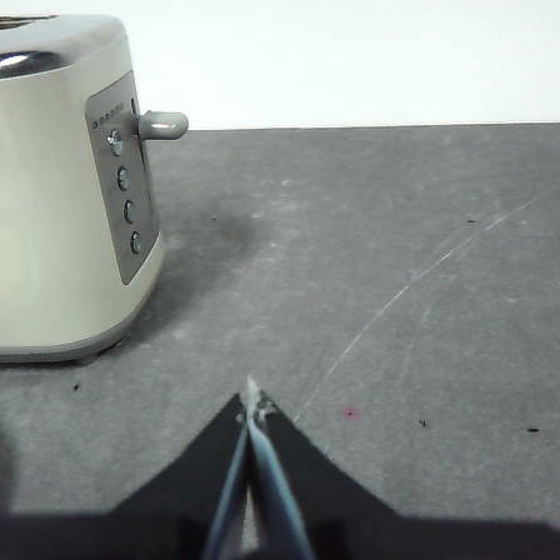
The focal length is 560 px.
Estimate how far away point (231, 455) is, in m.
0.10
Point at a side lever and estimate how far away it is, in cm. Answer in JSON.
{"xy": [160, 123], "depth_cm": 34.4}
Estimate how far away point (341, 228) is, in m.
0.49
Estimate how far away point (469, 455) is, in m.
0.27
